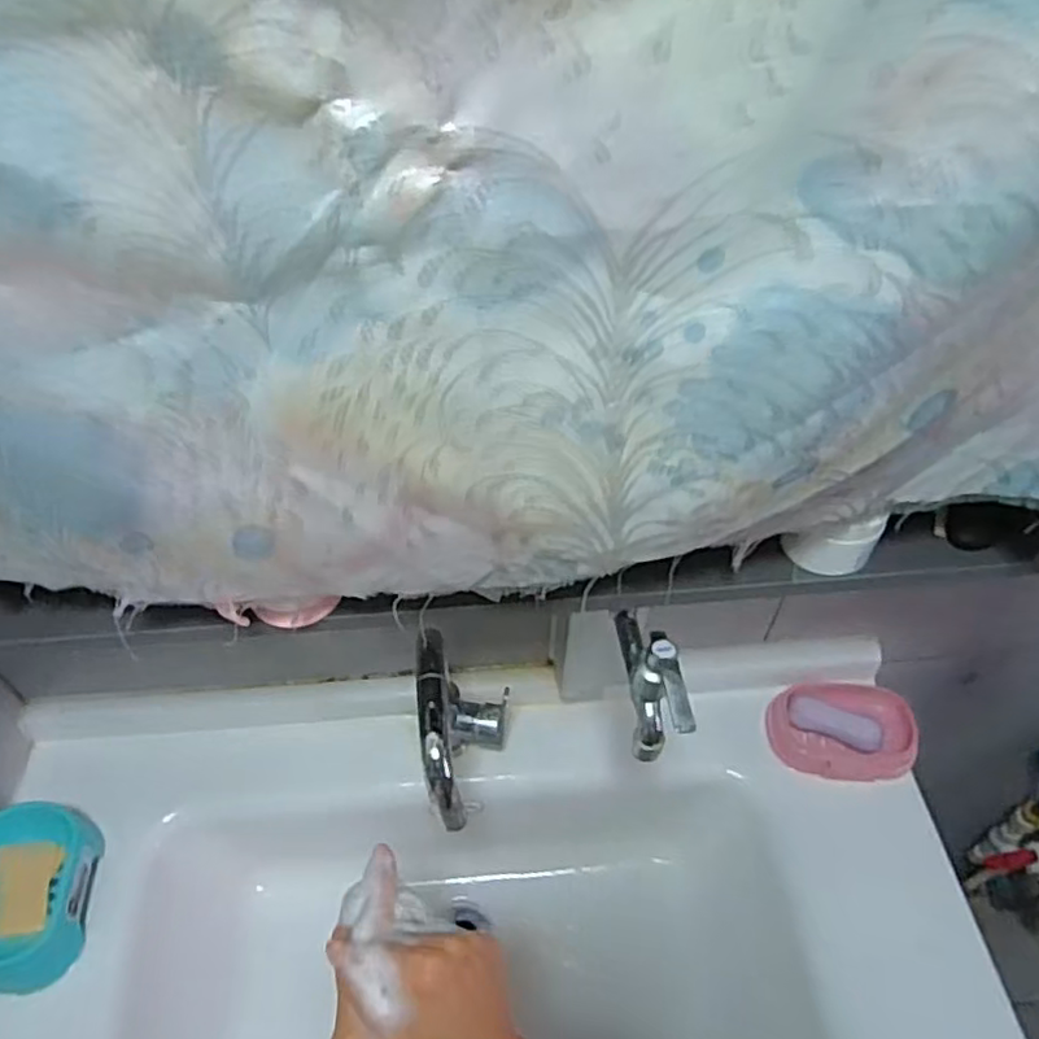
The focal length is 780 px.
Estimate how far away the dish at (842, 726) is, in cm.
79.5
